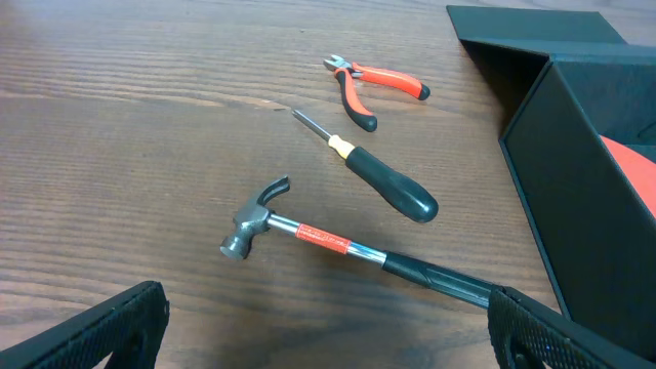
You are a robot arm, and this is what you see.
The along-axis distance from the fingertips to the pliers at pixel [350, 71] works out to 27 centimeters.
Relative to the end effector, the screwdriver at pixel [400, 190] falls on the right.
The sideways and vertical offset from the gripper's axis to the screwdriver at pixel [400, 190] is 5 centimeters right and 3 centimeters down.
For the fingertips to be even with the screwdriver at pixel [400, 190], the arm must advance 14 centimeters.
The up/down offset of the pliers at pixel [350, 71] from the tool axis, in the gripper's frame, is 3 centimeters up.
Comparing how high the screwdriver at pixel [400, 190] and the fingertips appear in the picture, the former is higher.
